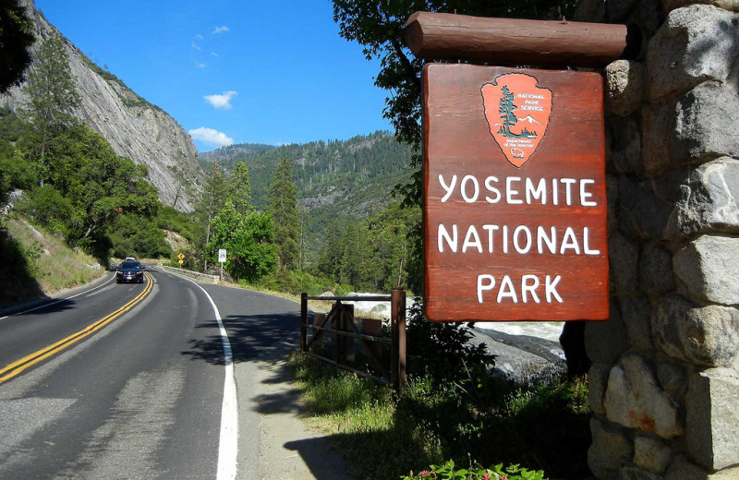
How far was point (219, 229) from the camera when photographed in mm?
60625

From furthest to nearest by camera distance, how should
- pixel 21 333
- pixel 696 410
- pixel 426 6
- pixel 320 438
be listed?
pixel 21 333 → pixel 426 6 → pixel 320 438 → pixel 696 410

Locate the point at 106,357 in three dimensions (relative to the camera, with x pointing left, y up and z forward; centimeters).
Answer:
(532, -239, 1052)

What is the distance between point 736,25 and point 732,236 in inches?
42.6

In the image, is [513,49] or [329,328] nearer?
[513,49]

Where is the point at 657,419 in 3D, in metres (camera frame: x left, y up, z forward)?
(-1.52, -0.95, 2.74)

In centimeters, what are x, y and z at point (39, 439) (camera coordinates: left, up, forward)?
(362, -219, 568)

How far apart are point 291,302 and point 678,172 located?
25.3 meters

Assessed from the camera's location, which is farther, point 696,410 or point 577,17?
point 577,17

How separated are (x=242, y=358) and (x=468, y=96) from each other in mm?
9310

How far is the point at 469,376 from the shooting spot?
5.89m

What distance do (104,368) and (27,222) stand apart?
109ft

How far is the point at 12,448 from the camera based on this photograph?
5.38 metres

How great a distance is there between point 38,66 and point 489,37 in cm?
6912

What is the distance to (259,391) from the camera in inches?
324

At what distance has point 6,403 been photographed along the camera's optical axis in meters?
6.96

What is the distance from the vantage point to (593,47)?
10.1 feet

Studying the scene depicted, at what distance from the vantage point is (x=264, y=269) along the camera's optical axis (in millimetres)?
59688

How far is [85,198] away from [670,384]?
62568 millimetres

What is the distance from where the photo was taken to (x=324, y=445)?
224 inches

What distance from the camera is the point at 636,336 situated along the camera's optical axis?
2967 mm

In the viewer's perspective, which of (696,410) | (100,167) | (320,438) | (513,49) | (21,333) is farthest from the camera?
(100,167)

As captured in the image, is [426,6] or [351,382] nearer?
[351,382]
